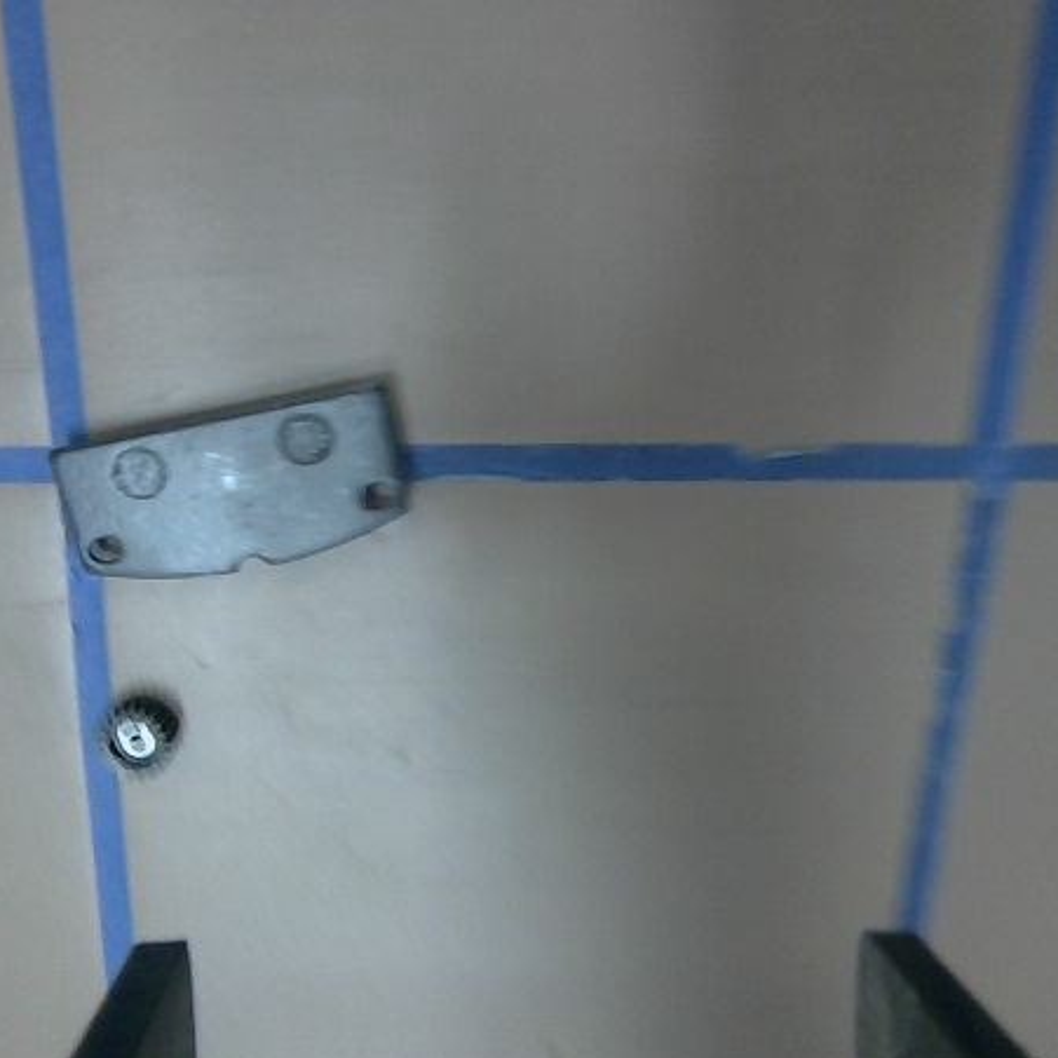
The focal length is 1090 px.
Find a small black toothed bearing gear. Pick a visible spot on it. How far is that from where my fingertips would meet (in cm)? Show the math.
Where the fingertips would meet: pixel (517, 957), depth ~ 16.0 cm
Small black toothed bearing gear: pixel (141, 728), depth ~ 30.7 cm
Ahead = object depth - fingertip depth = 30.7 - 16.0 = 14.7 cm
Right of the fingertips ~ -9.5 cm
Down from the fingertips ~ -1.2 cm
Distance = sqrt(ahead**2 + right**2 + down**2) = sqrt(14.7**2 + (-9.5)**2 + (-1.2)**2) = 17.5 cm
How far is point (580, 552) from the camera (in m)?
0.294
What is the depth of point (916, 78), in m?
0.254
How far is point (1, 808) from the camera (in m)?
0.326
